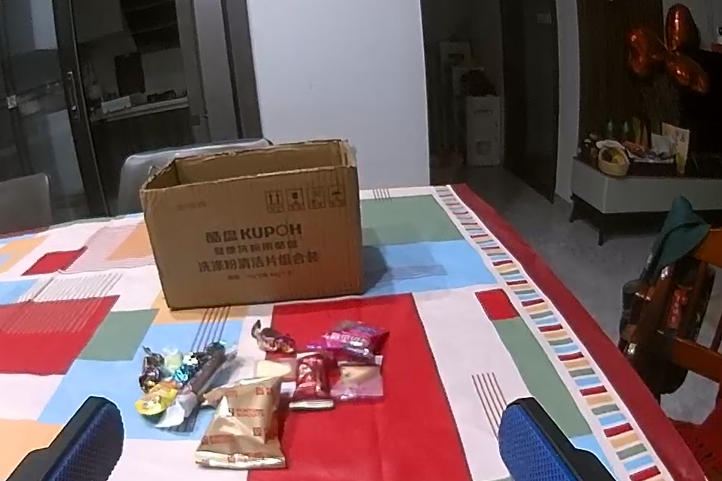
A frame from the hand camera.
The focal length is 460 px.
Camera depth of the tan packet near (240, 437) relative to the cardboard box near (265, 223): closer.
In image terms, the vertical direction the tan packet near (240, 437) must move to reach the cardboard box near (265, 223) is up.
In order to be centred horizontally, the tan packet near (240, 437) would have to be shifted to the right.
